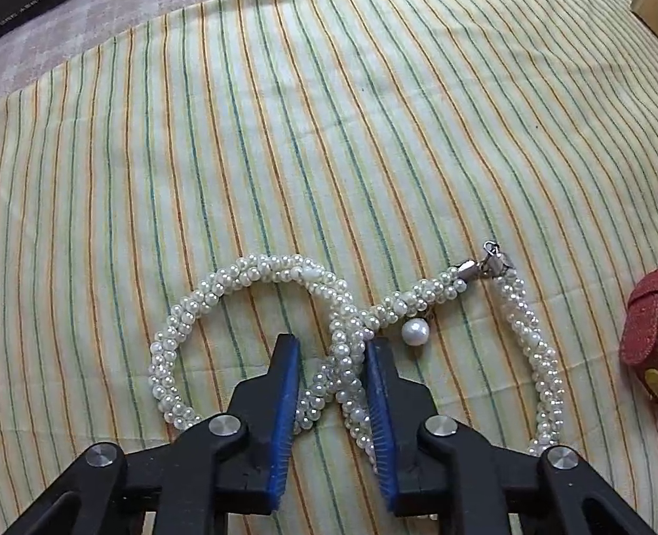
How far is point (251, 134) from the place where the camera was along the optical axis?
0.14 metres

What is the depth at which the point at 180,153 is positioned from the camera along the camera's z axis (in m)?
0.14

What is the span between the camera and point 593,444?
0.348 ft

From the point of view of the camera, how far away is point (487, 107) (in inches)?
5.79

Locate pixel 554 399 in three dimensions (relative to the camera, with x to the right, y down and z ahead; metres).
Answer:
(0.072, 0.043, 0.110)

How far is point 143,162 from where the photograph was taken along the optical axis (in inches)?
5.45

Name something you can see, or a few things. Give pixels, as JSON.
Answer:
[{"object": "thick twisted pearl necklace", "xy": [252, 269]}]

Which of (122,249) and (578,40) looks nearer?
(122,249)

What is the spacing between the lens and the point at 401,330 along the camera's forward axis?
0.392ft

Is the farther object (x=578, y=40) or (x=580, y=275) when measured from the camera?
(x=578, y=40)

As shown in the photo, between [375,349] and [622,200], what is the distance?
0.12 m

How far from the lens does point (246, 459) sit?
69 millimetres

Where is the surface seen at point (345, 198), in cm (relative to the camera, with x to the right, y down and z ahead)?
(0.6, -2.3, 13.4)

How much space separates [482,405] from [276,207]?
0.301 feet

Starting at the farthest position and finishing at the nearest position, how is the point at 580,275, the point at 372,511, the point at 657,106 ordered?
the point at 657,106
the point at 580,275
the point at 372,511

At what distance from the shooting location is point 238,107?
5.76 inches

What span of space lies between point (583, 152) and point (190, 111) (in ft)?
0.54

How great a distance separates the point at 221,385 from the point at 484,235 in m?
0.10
